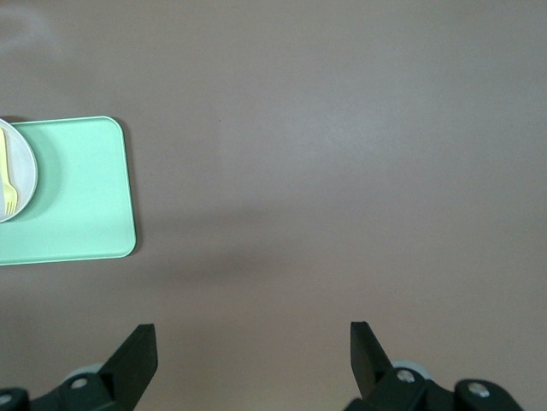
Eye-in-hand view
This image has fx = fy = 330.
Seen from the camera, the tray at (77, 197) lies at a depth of 62.5cm.
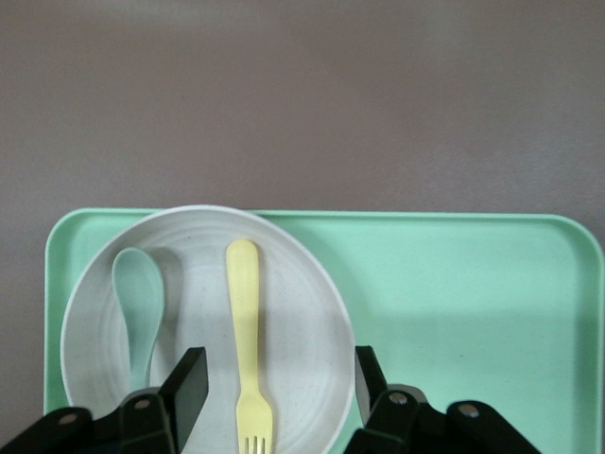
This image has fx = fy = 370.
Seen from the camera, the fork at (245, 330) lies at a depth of 24.8cm.
